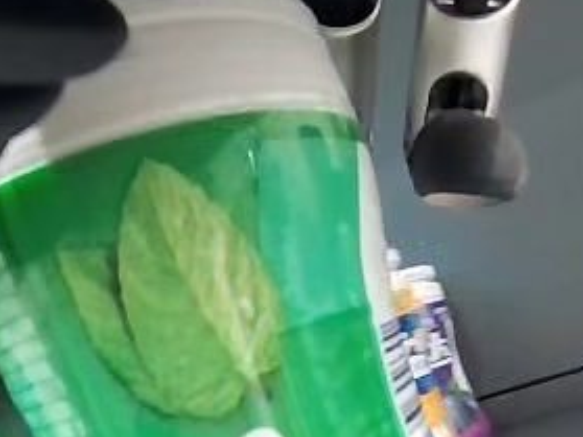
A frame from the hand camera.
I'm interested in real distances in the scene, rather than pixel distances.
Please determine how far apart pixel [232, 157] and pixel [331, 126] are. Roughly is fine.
13 mm
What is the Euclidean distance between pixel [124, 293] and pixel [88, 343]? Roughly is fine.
7 mm
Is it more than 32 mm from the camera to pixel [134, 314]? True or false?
True
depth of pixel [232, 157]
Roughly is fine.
71 mm
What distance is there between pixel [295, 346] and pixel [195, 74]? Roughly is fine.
32 mm
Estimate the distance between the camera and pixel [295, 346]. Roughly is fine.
72 mm
